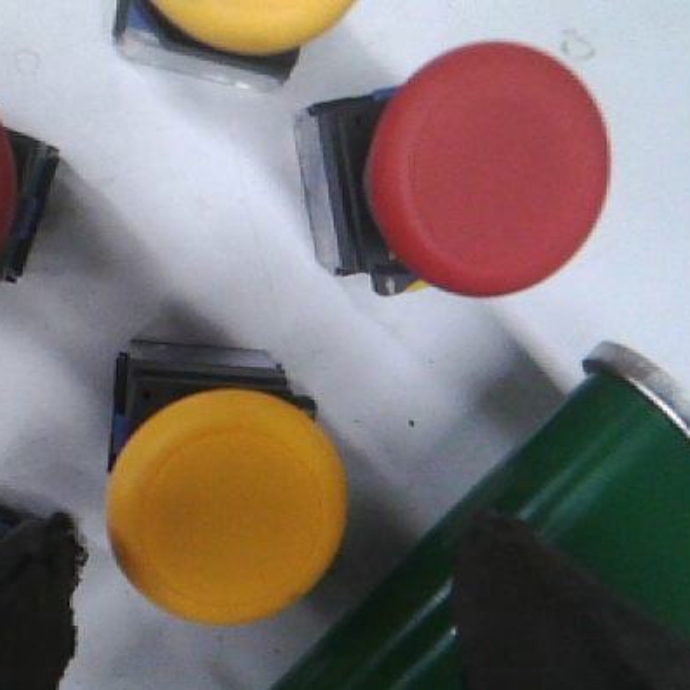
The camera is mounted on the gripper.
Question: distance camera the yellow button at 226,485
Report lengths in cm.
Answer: 13 centimetres from the camera.

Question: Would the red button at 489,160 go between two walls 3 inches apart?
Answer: yes

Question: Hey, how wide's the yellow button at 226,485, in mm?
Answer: Something like 37 millimetres.

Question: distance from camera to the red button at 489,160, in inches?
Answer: 5 inches from the camera.

